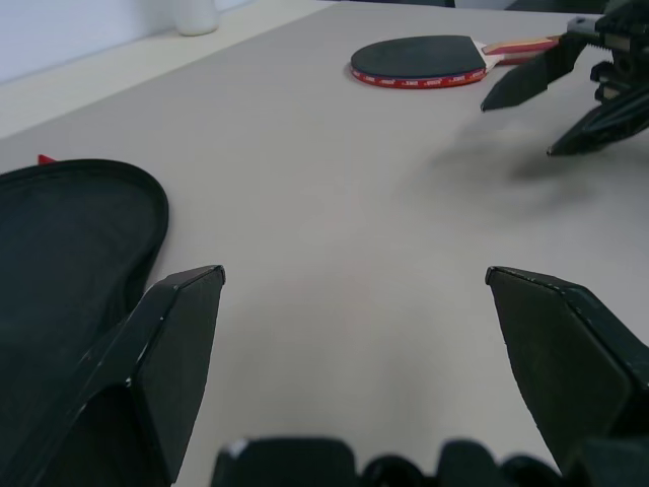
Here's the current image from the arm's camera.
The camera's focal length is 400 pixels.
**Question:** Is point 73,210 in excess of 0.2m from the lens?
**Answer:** yep

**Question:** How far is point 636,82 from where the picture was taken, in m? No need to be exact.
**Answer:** Somewhere near 0.23m.

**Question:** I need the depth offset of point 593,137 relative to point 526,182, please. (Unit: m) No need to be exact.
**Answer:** -0.05m.

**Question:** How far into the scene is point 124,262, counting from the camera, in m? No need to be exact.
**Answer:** The depth is 0.24m.

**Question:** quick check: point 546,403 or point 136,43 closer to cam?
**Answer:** Point 546,403 is closer to the camera.

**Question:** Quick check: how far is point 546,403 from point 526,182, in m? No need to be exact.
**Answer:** 0.23m or so.

